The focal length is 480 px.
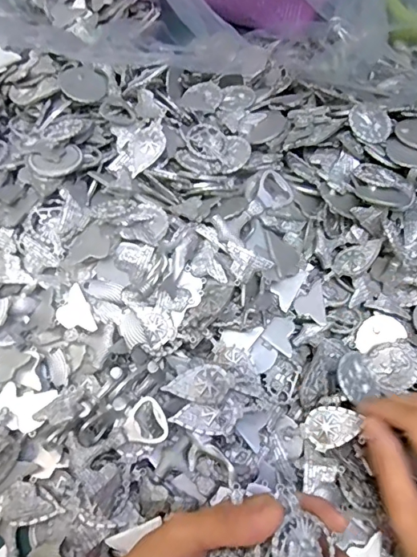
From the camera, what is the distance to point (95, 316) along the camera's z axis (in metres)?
0.337

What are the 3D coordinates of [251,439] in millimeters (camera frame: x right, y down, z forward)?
(28, 107, 317)

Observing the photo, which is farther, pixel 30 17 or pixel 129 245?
pixel 30 17

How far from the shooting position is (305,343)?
353 millimetres

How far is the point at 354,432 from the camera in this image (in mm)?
316

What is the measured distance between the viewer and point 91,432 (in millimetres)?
313

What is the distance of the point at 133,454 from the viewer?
0.311 m

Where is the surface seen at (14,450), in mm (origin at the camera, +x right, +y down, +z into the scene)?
(-126, 111, 310)

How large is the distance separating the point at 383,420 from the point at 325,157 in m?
0.215

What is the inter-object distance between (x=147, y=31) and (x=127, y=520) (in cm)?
42.9

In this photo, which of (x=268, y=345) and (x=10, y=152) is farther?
(x=10, y=152)

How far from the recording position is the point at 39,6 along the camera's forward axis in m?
0.437

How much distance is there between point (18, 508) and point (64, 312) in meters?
0.129

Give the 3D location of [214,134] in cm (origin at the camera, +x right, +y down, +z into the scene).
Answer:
(0.5, -11.9, 39.1)

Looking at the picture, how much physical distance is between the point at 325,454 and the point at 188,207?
199 millimetres

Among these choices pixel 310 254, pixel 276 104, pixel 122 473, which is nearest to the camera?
pixel 122 473

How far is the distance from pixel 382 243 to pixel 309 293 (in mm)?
72

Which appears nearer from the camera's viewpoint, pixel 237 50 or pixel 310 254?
pixel 310 254

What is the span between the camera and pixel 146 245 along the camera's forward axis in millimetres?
341

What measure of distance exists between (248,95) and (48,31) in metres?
0.195

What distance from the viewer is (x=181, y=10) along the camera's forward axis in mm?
420

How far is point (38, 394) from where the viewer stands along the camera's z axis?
0.315 m

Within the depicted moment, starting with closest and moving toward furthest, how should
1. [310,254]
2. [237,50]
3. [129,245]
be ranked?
[129,245] < [310,254] < [237,50]
